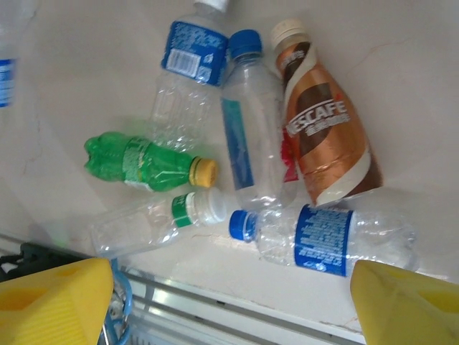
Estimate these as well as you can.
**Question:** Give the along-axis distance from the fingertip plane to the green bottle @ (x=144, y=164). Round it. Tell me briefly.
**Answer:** Looks like 20 centimetres.

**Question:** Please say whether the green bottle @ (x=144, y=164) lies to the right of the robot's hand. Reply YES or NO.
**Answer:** NO

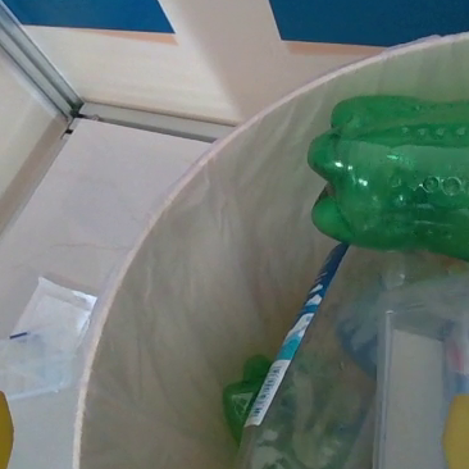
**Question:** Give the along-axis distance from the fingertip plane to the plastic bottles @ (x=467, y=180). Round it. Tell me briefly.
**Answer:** Looks like 8 centimetres.

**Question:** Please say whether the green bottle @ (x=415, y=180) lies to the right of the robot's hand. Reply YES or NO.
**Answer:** YES

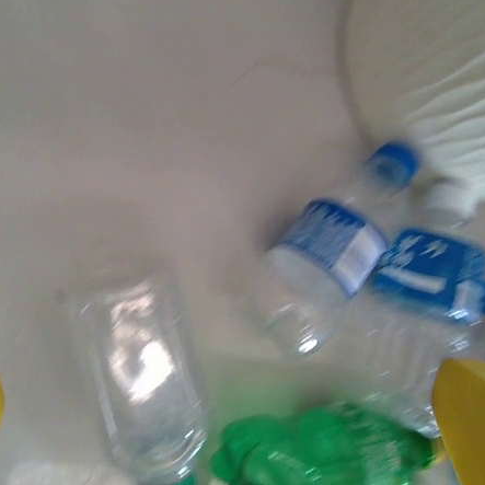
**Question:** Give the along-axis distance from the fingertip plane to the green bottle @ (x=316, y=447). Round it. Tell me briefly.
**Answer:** Looks like 8 centimetres.

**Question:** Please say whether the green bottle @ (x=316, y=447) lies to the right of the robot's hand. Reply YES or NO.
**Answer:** YES

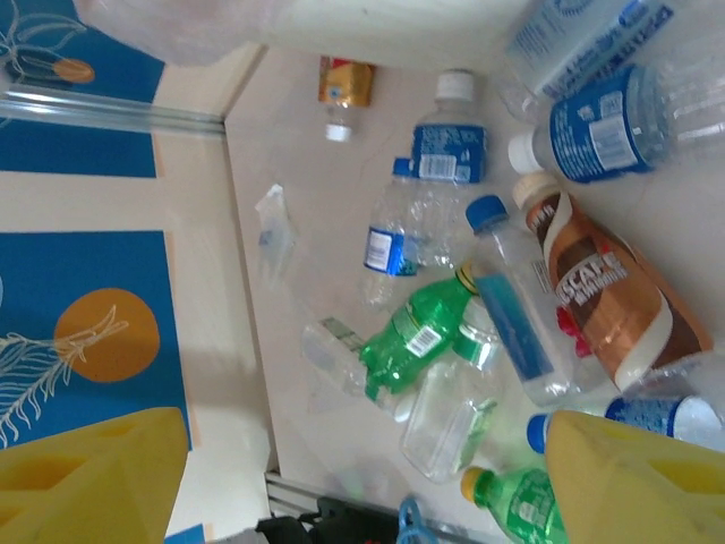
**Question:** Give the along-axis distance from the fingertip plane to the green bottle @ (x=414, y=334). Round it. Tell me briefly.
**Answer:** Looks like 26 centimetres.

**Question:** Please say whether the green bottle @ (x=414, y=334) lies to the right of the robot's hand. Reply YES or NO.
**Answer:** YES

